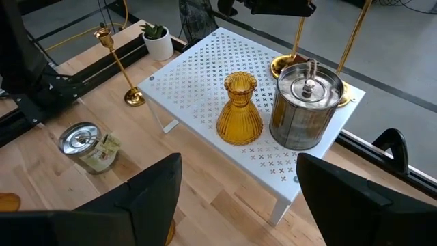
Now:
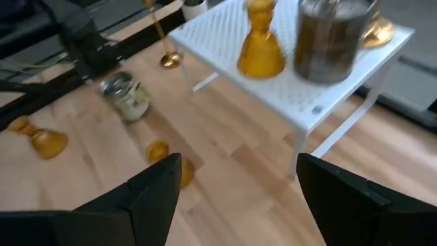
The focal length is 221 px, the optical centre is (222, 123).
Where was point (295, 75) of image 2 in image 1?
[272, 138]
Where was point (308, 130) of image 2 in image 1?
[291, 201]
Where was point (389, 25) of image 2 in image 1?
[347, 85]
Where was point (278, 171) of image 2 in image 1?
[258, 217]
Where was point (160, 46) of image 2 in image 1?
[122, 80]
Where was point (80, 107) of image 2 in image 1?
[33, 157]
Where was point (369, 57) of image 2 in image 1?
[335, 117]
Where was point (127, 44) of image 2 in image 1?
[83, 79]
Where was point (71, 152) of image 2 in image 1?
hidden
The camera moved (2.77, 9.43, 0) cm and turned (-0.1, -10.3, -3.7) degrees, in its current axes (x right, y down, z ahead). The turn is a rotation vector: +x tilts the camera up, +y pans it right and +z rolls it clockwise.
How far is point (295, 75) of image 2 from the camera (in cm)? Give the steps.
In image 1: (272, 138)
Lens distortion: small
Without the rotation = (272, 138) rotated by (0.1, 10.3, 3.7) degrees = (315, 143)
Shift in y = 143 − 75 = 68 px
Pixels from centre = 143 − 123 = 20 px
Depth = (focal length × move down − pixels from centre × move ahead) / shift = (221 × 9.43 − 20 × 0) / 68 = (2084.03 − 0) / 68 = 2084.03 / 68 = 30.6 cm
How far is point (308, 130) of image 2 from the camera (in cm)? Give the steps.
In image 1: (291, 201)
Lens distortion: small
Without the rotation = (291, 201) rotated by (0.1, 10.3, 3.7) degrees = (332, 212)
Shift in y = 212 − 130 = 82 px
Pixels from centre = 212 − 123 = 89 px
Depth = (focal length × move down − pixels from centre × move ahead) / shift = (221 × 9.43 − 89 × 0) / 82 = (2084.03 − 0) / 82 = 2084.03 / 82 = 25.4 cm
